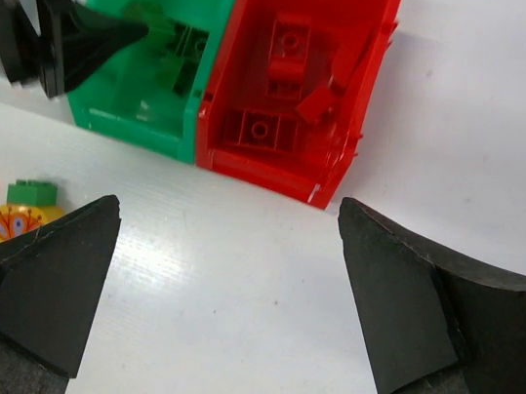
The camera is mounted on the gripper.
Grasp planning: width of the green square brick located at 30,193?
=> 2.5 cm
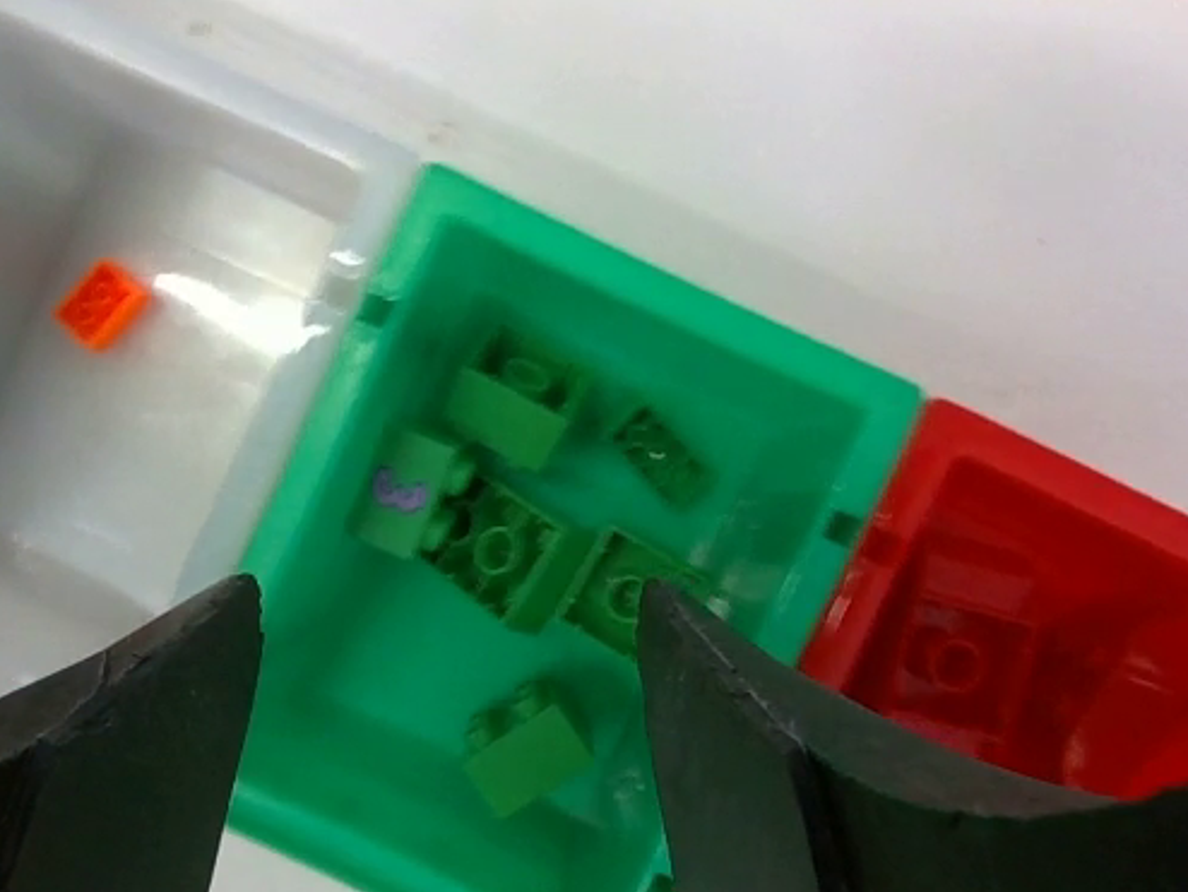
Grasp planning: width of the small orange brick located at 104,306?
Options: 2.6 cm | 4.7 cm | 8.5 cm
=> 2.6 cm
